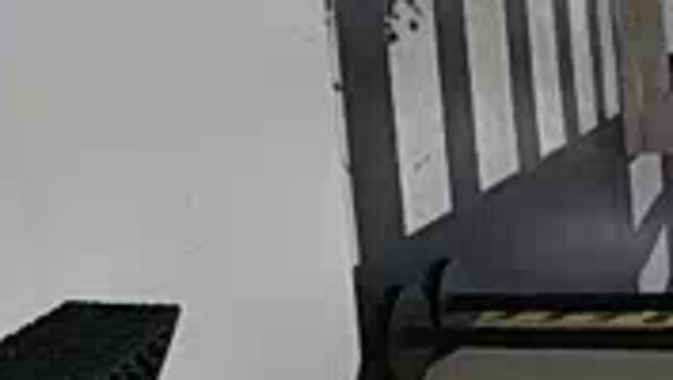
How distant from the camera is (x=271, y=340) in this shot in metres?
0.672

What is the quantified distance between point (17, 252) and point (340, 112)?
1.876 m

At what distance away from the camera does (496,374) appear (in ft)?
9.035

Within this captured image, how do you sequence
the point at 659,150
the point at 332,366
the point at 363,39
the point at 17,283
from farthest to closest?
the point at 659,150 → the point at 363,39 → the point at 332,366 → the point at 17,283

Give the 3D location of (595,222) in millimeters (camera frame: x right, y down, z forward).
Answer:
(1678, 217, 5243)

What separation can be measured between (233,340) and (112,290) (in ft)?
0.420

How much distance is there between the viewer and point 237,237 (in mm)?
632

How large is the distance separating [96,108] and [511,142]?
3350 millimetres

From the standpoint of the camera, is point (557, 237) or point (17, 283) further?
point (557, 237)

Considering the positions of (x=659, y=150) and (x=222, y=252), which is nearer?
(x=222, y=252)

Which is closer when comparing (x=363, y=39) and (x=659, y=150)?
(x=363, y=39)

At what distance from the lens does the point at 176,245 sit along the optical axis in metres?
0.575

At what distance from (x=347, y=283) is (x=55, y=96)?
359 mm

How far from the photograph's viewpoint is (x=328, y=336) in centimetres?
74.4

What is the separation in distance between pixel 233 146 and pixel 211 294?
10.7 cm

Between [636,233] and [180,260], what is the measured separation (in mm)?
6606

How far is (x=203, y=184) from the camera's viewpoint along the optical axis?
60.0 cm

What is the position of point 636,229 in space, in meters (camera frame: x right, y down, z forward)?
(2.495, 0.345, 6.666)

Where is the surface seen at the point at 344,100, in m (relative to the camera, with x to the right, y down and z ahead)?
(0.027, -0.254, 2.350)

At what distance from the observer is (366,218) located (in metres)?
2.450

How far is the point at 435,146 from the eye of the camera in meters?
2.926

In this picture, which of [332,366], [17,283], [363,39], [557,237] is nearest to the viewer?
[17,283]

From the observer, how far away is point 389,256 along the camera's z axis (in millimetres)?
2583
